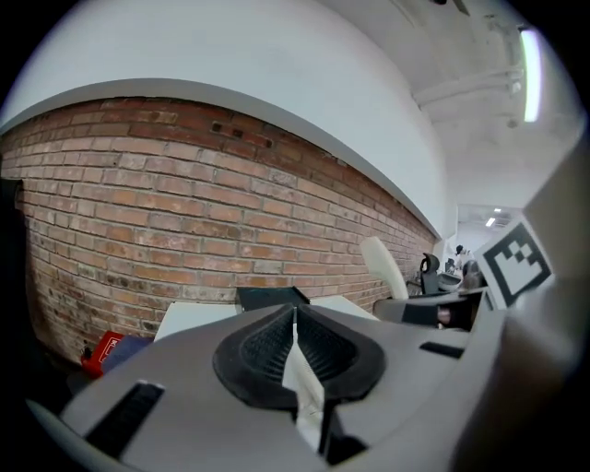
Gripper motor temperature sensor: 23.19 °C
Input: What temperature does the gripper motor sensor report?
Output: The gripper motor sensor reports a temperature of 23.19 °C.
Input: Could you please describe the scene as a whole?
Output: A fisheye camera looks out over a grey device with a black ribbed part at its centre, towards a brick wall with a white surface above it. A black and white patterned marker is visible on the right, along with a bright ceiling light and a more distant, cluttered part of the room. A red object lies low on the left, near the base of the wall.
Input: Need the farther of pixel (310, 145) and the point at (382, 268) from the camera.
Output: Pixel (310, 145).
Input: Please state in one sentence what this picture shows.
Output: The picture is a wide-angle view from a gripper-mounted camera, showing the gripper in the foreground and an indoor space with a brick wall behind it.
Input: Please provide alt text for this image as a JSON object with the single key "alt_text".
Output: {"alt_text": "Fisheye view over a grey and black gripper facing a red brick wall, with a black and white square marker at the right."}
